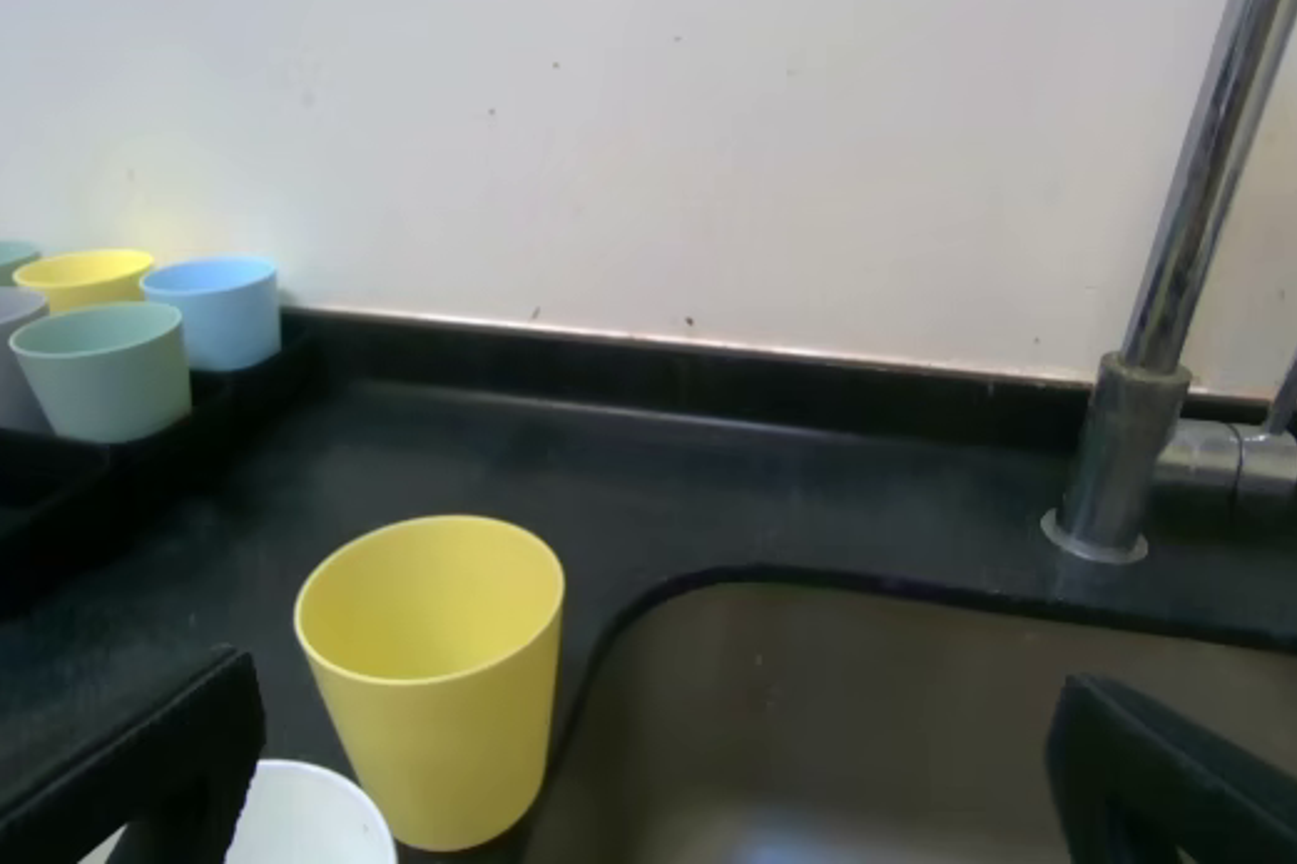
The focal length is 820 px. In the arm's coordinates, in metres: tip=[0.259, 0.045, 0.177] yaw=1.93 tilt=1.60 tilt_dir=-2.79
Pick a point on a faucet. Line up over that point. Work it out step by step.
Faucet: at (1178, 265)
Going straight down, the gripper lands: below the image
Error right in the image ≈ 0.206 m
Error up in the image ≈ 0.253 m
Image right, in the arm's axes = (cos(yaw), sin(yaw)) = (cos(1.93), sin(1.93)) = (-0.352, 0.936)
Image up, in the arm's axes = (-sin(yaw), cos(yaw)) = (-0.936, -0.352)
Move = error right × image right + error up × image up = 0.206 × (-0.352, 0.936) + 0.253 × (-0.936, -0.352) = (-0.309, 0.104) m
Target = tip + move = (0.259, 0.045) + (-0.309, 0.104) = (-0.050, 0.149) m
Length of the move = √((-0.309)² + 0.104²) = 0.326 m
Lined up before moving (within 0.02 m)? 0.326 ≥ 0.02, so no
